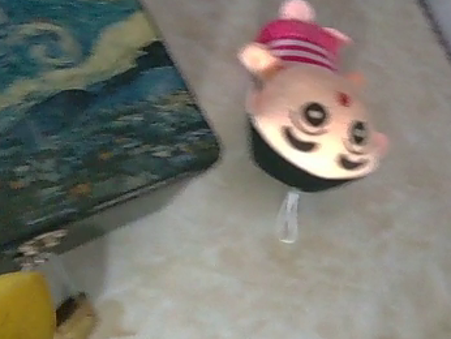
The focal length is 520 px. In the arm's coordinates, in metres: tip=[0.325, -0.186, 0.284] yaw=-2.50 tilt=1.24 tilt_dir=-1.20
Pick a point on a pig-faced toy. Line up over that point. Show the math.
Pig-faced toy: at (304, 117)
Going straight down, the gripper lands: below the image
Offset right in the image ≈ 0.131 m
Offset up in the image ≈ 0.223 m
Image right, in the arm's axes = (cos(yaw), sin(yaw)) = (cos(-2.50), sin(-2.50)) = (-0.801, -0.598)
Image up, in the arm's axes = (-sin(yaw), cos(yaw)) = (0.598, -0.801)
Move = offset right × image right + offset up × image up = 0.131 × (-0.801, -0.598) + 0.223 × (0.598, -0.801) = (0.028, -0.257) m
New position = tip + move = (0.325, -0.186) + (0.028, -0.257) = (0.353, -0.443) m
Length of the move = √(0.028² + (-0.257)²) = 0.259 m
Lined up before moving (within 0.02 m)? 0.259 ≥ 0.02, so no
